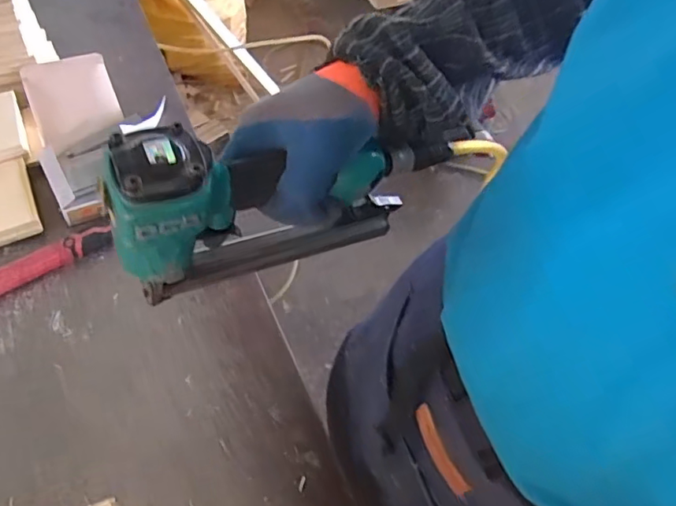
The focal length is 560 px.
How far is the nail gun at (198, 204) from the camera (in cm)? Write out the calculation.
Edge pixels: (115, 250), (449, 147)
True size: about 24.7 cm
Apparent size = sqrt((449 - 115)^2 + (250 - 147)^2) = 350 px
Distance from the camera = focal length * true size / apparent size = 560 * 24.7 / 350 = 39.5 cm
